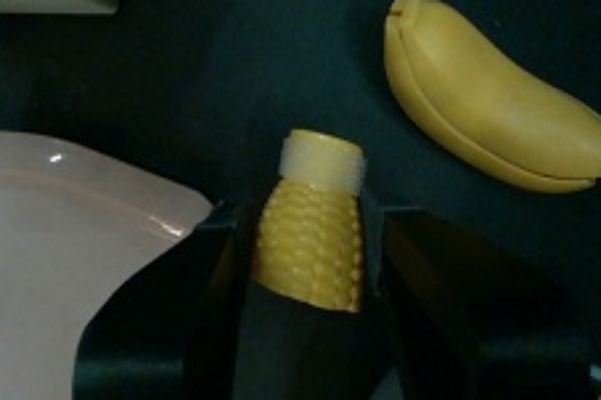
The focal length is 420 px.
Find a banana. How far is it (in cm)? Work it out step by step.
Pixel: (496, 88)
Edges: (384, 32), (595, 184)
Size in pixels = √((595 - 384)² + (184 - 32)²) = 260 px
Physical size ≈ 8.2 cm
Distance = focal length · physical size / size in pixels = 420 · 8.2 / 260 = 13.2 cm
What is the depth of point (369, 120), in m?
0.17
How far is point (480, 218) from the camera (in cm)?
16.9
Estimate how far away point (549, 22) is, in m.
0.16
